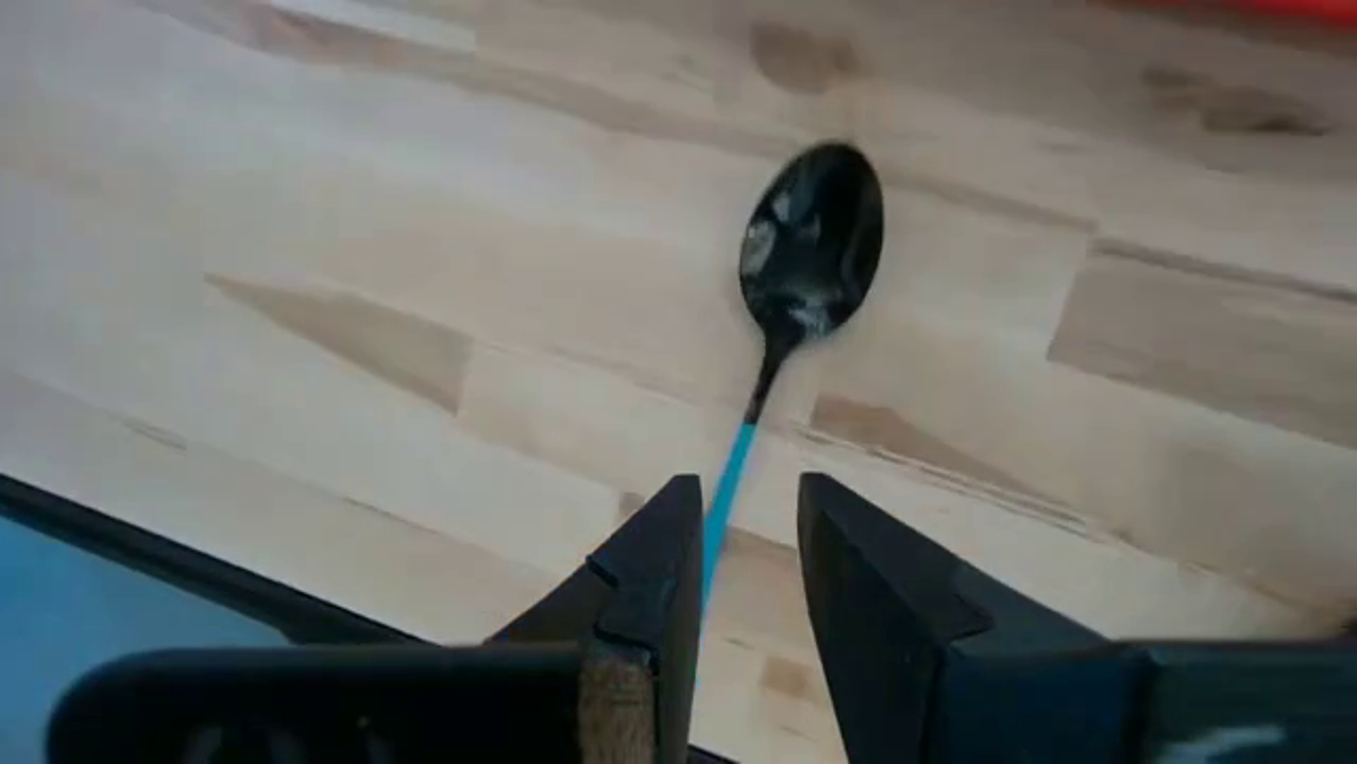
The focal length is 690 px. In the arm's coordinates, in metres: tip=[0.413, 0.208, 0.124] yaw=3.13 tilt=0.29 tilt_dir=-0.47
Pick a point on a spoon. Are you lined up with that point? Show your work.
Spoon: at (811, 221)
Going straight down, the gripper lands at: (823, 353)
Error right in the picture ≈ -0.004 m
Error up in the picture ≈ 0.042 m
Picture right, in the arm's axes = (cos(yaw), sin(yaw)) = (cos(3.13), sin(3.13)) = (-1.000, 0.012)
Picture up, in the arm's axes = (-sin(yaw), cos(yaw)) = (-0.012, -1.000)
Move = error right × picture right + error up × picture up = -0.004 × (-1.000, 0.012) + 0.042 × (-0.012, -1.000) = (0.003, -0.042) m
New position = tip + move = (0.413, 0.208) + (0.003, -0.042) = (0.416, 0.166) m
Distance to move = √(0.003² + (-0.042)²) = 0.042 m
Lined up (within 0.02 m)? 0.042 ≥ 0.02, so no
